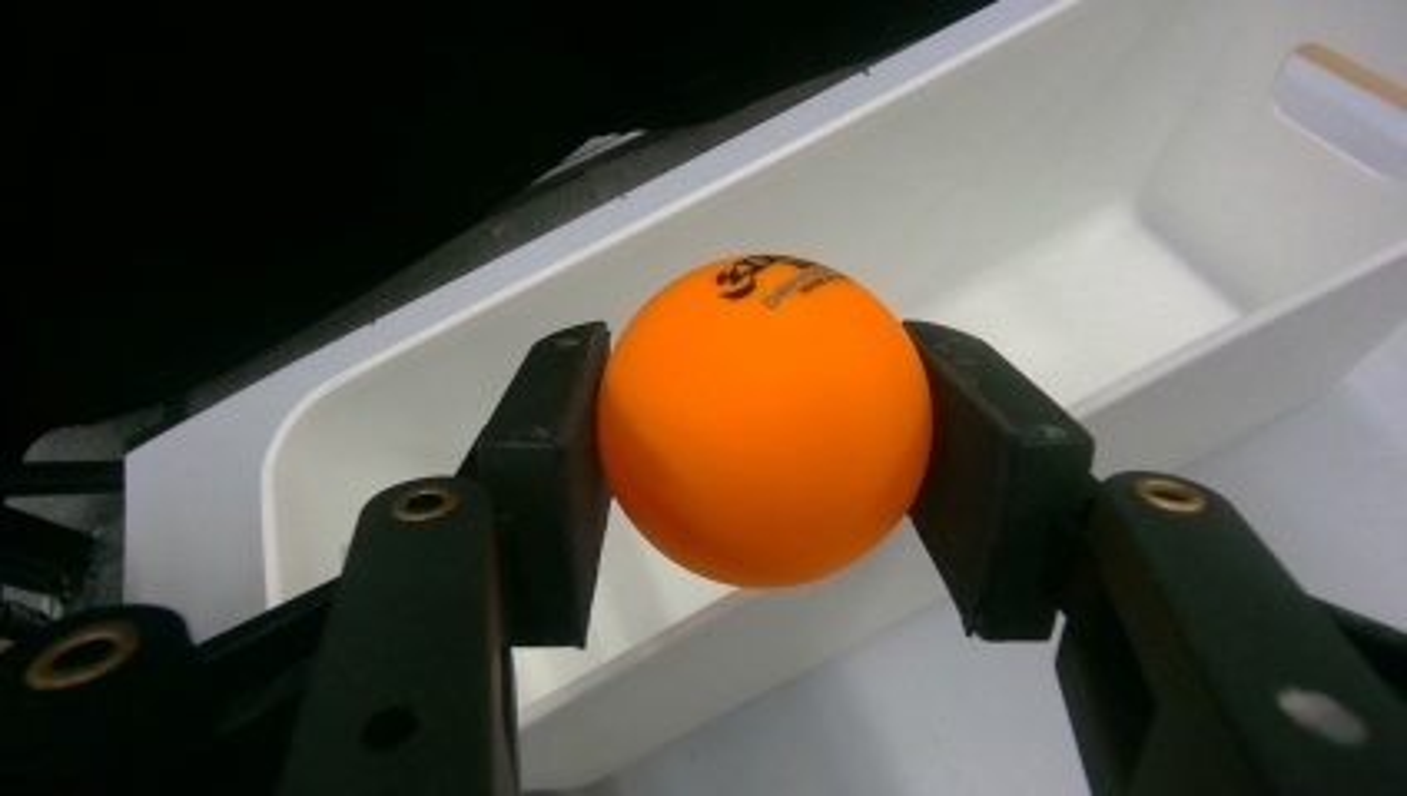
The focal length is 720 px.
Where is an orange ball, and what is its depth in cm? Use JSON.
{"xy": [764, 409], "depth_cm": 8.1}
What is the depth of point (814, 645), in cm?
18.0
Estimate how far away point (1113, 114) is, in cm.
21.7
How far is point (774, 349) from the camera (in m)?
0.084
